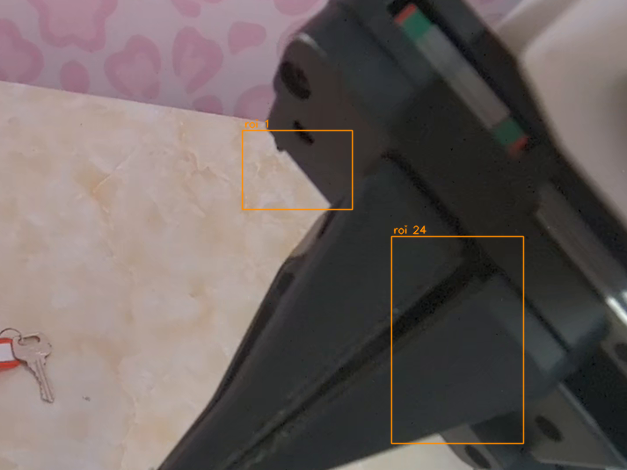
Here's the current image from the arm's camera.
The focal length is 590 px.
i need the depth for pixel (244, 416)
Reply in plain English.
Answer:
The z-distance from the camera to pixel (244, 416) is 10.5 centimeters.
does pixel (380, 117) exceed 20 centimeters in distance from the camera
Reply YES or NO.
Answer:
NO.
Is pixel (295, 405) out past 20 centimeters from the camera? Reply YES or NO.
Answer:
NO.
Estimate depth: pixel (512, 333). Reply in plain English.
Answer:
From the viewpoint of this photo, pixel (512, 333) is 10.6 centimeters away.
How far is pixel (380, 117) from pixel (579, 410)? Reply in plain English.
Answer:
The 3D distance between pixel (380, 117) and pixel (579, 410) comes to 6.9 centimeters.
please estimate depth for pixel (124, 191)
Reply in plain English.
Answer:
Relative to the camera, pixel (124, 191) sits at a depth of 49.6 centimeters.
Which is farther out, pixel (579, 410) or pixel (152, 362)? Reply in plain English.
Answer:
For pixel (579, 410) versus pixel (152, 362), the deeper object is pixel (152, 362).
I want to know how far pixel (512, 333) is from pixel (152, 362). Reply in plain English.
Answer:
A string stretched from pixel (512, 333) to pixel (152, 362) would measure 32.4 centimeters.
